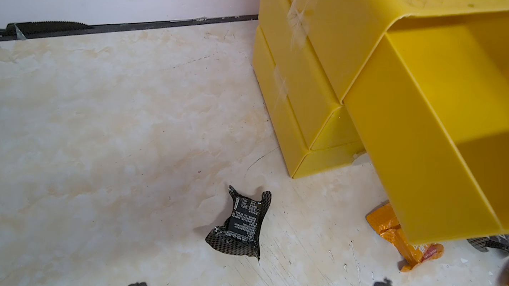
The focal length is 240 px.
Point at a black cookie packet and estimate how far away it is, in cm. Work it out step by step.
Pixel: (233, 238)
Opposite edges: (231, 254), (242, 196)
Apparent size = √((242 - 231)² + (254 - 196)²) = 59 px
Actual size ≈ 6.4 cm
Depth = focal length × actual size / apparent size = 240 × 6.4 / 59 = 26.0 cm
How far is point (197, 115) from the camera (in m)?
0.35
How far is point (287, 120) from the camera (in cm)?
29.4
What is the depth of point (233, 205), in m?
0.29
